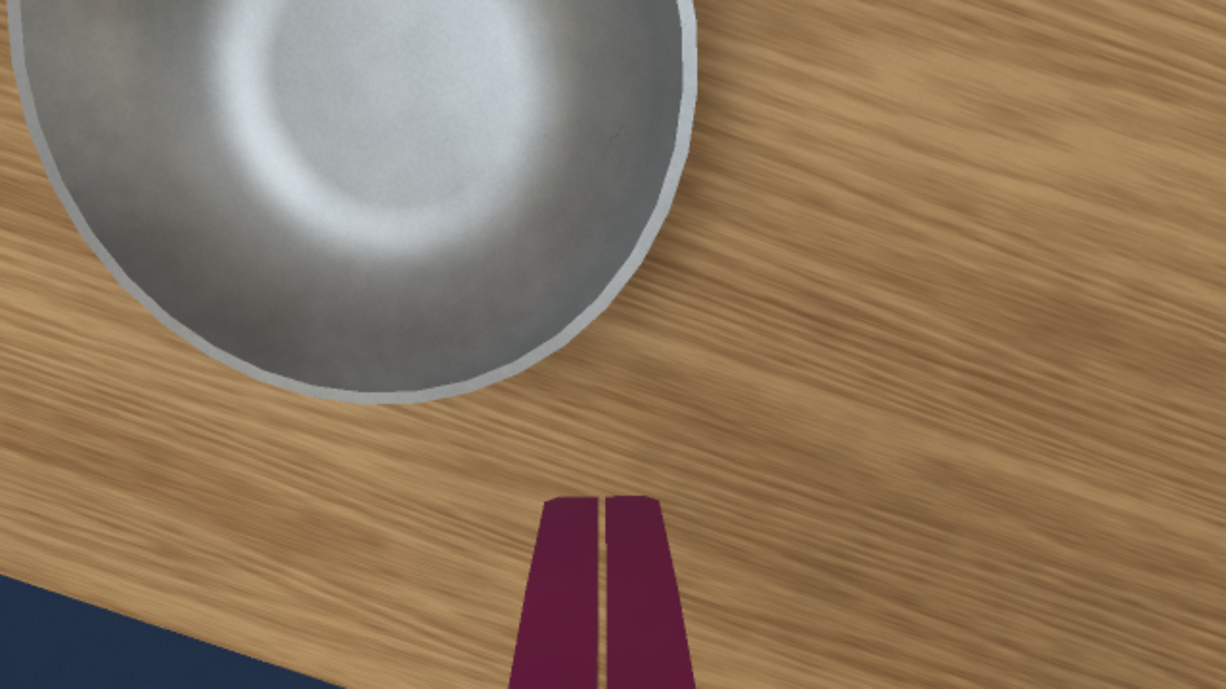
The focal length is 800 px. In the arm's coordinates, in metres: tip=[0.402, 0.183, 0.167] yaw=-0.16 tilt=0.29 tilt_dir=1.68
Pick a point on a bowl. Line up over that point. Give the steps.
Bowl: pixel (364, 173)
Going straight down, the gripper lands at: (635, 315)
Gap right in the picture: about -0.069 m
Gap up in the picture: about 0.038 m
Picture right, in the arm's axes = (cos(yaw), sin(yaw)) = (cos(-0.16), sin(-0.16)) = (0.987, -0.159)
Picture up, in the arm's axes = (-sin(yaw), cos(yaw)) = (0.159, 0.987)
Move = gap right * picture right + gap up * picture up = -0.069 * (0.987, -0.159) + 0.038 * (0.159, 0.987) = (-0.062, 0.048) m
Goal = tip + move = (0.402, 0.183) + (-0.062, 0.048) = (0.340, 0.231) m
Distance to move = sqrt((-0.062)^2 + 0.048^2) = 0.078 m
Lined up before the move (within 0.02 m)? 0.078 >= 0.02, so no
